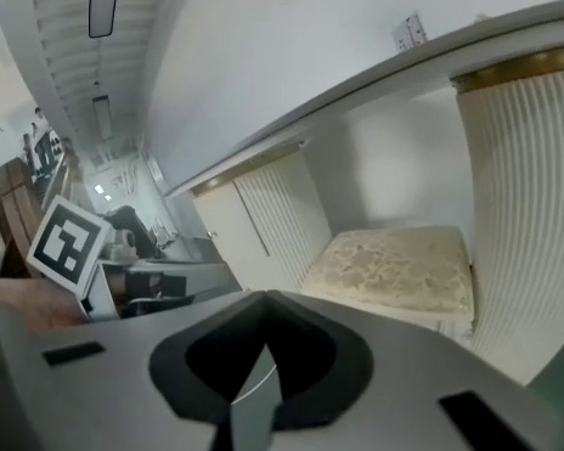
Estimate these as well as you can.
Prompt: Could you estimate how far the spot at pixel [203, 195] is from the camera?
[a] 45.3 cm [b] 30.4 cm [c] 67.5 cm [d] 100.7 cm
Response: [a]

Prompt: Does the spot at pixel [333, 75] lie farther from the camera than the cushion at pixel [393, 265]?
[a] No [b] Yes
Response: [b]

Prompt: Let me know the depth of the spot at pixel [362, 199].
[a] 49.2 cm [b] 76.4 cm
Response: [b]

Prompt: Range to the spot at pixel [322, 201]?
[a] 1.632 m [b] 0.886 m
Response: [b]

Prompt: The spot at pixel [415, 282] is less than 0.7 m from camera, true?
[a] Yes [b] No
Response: [a]

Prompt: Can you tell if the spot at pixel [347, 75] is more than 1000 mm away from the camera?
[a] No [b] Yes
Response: [a]

